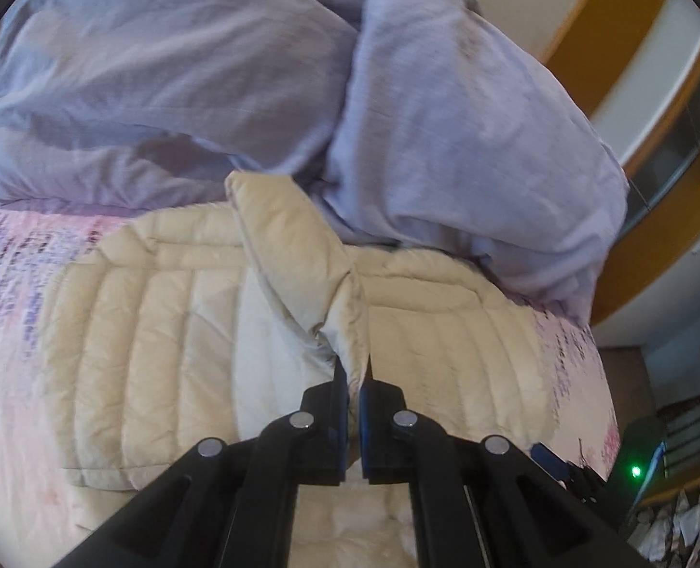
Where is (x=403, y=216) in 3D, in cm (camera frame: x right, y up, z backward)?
(6.0, 7.7, -32.5)

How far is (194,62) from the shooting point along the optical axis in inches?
7.19

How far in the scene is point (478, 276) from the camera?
40.0 centimetres

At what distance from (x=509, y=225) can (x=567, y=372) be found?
300mm

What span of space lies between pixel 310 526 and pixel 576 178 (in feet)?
1.547

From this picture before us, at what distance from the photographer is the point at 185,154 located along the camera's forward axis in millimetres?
265

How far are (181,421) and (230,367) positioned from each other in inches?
2.36

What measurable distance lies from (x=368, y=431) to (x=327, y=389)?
0.024 m

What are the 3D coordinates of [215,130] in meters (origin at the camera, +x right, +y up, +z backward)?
(-0.131, 0.150, -0.241)

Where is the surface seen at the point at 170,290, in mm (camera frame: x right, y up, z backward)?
(-159, -5, -228)

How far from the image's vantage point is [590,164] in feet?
0.932

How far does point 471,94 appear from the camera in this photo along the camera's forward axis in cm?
23.3

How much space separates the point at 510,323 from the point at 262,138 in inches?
14.34

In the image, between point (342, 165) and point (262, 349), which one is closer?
point (262, 349)

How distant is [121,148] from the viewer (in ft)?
0.726

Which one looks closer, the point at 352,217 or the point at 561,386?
the point at 352,217

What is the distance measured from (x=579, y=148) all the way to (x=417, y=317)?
1.034 ft

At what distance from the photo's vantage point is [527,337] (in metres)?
0.331

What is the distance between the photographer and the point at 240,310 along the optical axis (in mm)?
239

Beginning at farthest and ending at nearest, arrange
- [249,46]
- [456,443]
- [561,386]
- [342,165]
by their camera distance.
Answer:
[561,386] > [342,165] > [249,46] > [456,443]

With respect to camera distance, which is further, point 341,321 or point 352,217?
point 352,217

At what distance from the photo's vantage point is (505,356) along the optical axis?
0.307m

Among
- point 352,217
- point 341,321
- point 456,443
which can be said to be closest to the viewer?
point 456,443
